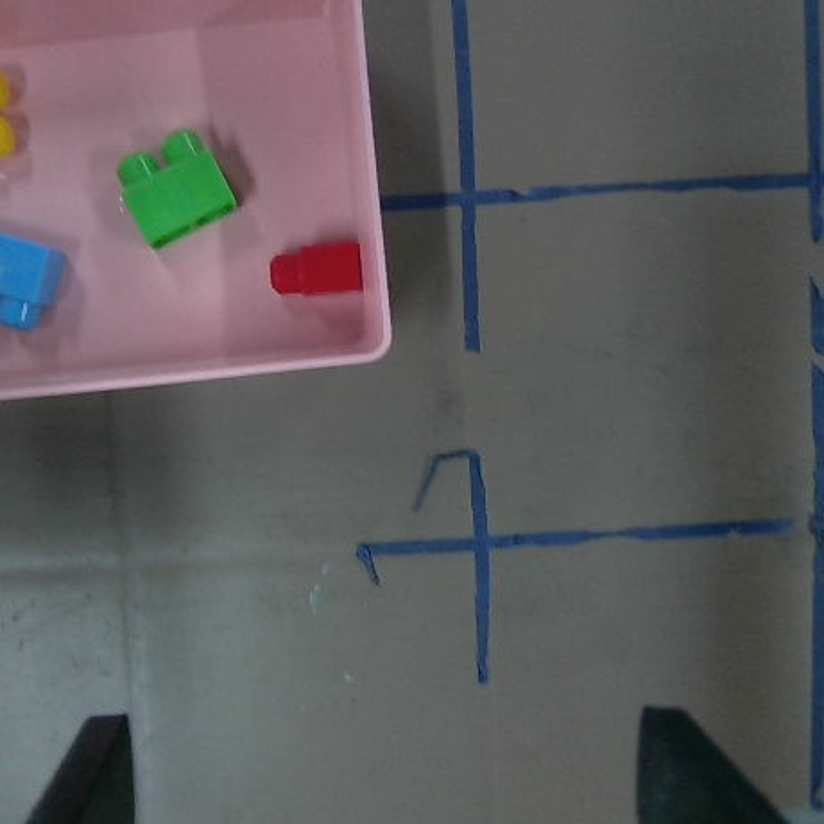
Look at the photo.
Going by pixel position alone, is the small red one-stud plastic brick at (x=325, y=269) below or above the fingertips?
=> Above
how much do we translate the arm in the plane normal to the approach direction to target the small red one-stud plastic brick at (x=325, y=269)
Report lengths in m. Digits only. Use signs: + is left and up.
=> [0.010, 0.126]
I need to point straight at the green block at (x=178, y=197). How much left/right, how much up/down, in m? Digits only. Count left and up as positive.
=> [0.103, 0.170]
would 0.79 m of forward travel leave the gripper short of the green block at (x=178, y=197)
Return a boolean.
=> False
